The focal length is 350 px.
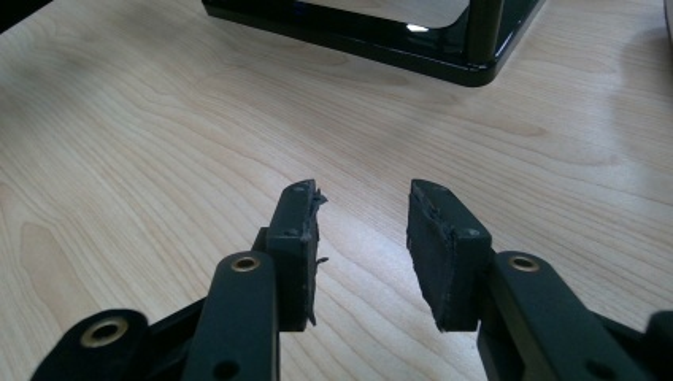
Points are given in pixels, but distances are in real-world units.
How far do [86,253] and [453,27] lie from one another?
26.5 centimetres

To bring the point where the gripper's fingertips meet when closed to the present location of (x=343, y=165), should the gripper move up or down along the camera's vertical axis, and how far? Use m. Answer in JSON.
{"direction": "up", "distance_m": 0.020}

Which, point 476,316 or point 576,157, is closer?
point 476,316

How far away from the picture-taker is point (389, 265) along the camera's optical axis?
16.0cm

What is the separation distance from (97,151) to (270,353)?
0.27m

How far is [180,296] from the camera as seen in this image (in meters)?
0.17

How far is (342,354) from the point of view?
145 millimetres

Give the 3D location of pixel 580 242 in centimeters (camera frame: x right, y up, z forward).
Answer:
(10.5, -2.2, 14.7)

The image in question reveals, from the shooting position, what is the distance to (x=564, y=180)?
163 mm

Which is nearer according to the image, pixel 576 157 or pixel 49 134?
pixel 576 157

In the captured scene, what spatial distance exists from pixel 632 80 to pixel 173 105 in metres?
0.29

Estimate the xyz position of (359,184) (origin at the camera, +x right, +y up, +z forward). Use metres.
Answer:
(0.013, 0.003, 0.187)

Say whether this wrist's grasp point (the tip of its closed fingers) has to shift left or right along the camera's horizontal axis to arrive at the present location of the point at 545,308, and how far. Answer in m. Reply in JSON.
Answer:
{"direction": "right", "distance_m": 0.027}

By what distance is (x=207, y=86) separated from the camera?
26.3 centimetres

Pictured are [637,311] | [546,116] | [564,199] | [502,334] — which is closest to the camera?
[502,334]

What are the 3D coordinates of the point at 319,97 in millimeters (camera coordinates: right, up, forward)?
(-10, 61, 229)

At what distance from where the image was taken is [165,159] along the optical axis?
0.758ft

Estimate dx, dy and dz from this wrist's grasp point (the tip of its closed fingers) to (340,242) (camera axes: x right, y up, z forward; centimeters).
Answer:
(-0.6, -1.9, 6.0)

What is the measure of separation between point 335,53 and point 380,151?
3.87 inches

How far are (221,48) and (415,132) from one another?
18.7 cm

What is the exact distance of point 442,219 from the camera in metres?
0.08

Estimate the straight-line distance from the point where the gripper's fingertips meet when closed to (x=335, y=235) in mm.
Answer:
64

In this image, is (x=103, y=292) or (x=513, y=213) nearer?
(x=513, y=213)

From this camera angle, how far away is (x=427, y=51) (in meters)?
0.21

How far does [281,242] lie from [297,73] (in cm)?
19.8

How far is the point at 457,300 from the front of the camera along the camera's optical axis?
7.7 cm

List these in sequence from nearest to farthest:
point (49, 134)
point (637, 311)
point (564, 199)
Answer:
point (637, 311)
point (564, 199)
point (49, 134)
